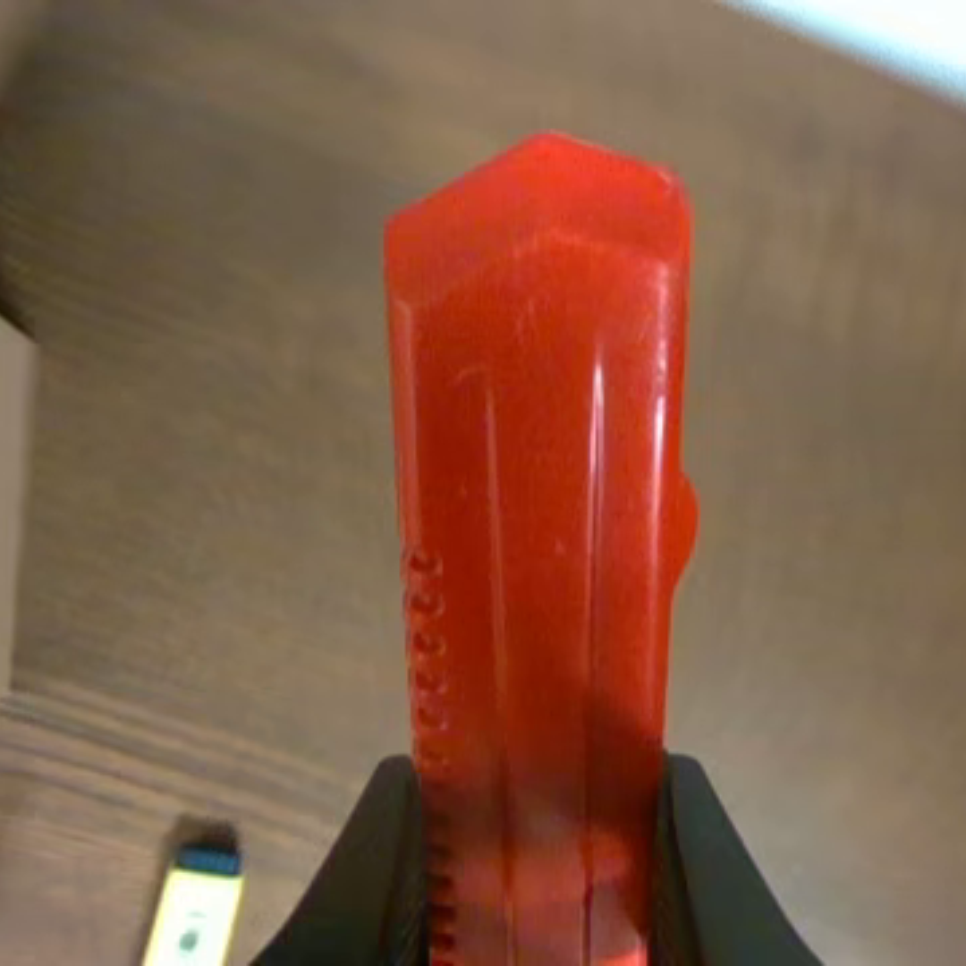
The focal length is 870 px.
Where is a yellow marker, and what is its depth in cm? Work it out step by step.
Position in the image: (202, 886)
Edges: (158, 900), (234, 919)
Apparent size = √((234 - 158)² + (919 - 900)²) = 78 px
Actual size ≈ 2.7 cm
Depth = focal length × actual size / apparent size = 870 × 2.7 / 78 = 30.1 cm
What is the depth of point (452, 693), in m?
0.08
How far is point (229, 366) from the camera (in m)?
0.35
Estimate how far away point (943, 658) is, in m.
0.39
